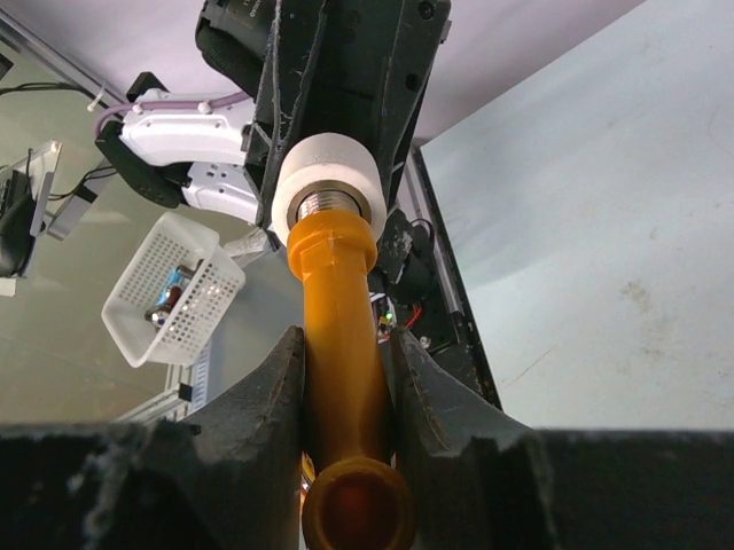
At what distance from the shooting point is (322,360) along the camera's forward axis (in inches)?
4.78

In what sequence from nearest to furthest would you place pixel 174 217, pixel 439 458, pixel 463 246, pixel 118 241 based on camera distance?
pixel 439 458, pixel 463 246, pixel 174 217, pixel 118 241

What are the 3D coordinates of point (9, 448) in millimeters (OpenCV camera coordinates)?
(-25, 12, 33)

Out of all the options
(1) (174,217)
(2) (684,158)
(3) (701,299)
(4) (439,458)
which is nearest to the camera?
(4) (439,458)

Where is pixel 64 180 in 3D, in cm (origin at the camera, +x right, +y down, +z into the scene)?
(-49.1, -15.4, 78.2)

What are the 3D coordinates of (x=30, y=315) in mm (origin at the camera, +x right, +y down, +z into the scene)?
(-953, 115, 1357)

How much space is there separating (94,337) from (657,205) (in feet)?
4.943

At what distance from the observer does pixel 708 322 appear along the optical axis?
1.445 feet

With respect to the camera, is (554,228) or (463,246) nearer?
(554,228)

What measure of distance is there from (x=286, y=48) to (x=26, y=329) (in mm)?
1541

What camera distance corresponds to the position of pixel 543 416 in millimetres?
485

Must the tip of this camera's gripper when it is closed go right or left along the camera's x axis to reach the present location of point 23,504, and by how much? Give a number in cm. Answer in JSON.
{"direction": "left", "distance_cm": 1.7}

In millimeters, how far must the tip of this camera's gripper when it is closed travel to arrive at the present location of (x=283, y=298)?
693

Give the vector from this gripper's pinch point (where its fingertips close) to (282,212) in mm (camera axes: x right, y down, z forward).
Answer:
(-24, -40, 21)

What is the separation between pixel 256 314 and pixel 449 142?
430mm

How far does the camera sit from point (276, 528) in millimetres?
85

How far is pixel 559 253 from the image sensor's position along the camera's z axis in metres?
0.562

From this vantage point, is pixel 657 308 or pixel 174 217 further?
pixel 174 217

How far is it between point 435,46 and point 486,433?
0.190 meters

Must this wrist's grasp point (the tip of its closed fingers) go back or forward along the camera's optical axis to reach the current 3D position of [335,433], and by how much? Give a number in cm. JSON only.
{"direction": "back", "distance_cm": 4.2}

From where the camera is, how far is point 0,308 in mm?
1314

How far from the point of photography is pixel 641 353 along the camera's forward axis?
0.461 meters

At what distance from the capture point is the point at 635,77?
2.027 ft

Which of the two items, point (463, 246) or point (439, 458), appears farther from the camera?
point (463, 246)

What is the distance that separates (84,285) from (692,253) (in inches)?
54.78

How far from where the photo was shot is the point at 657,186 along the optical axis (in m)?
0.530

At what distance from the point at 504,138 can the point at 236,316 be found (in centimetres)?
53.9
